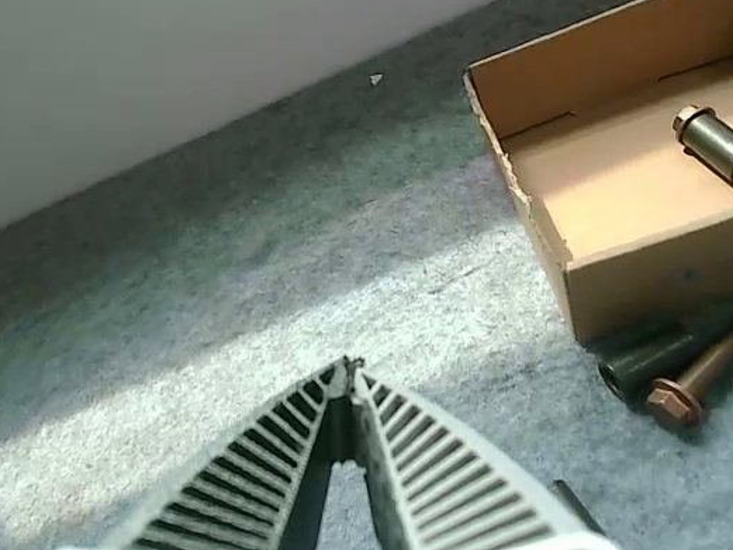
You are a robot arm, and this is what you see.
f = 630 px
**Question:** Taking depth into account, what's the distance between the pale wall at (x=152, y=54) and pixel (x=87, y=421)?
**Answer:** 25.3 centimeters.

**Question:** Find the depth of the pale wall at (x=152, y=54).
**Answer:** 44.8 centimeters.

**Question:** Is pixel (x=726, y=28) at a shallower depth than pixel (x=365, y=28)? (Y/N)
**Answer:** Y.

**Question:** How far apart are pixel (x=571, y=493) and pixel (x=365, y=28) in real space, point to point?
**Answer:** 36.4 centimeters.

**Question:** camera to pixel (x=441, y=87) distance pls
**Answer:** 42.7 centimeters.

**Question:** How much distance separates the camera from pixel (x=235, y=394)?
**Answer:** 32.1 centimeters.

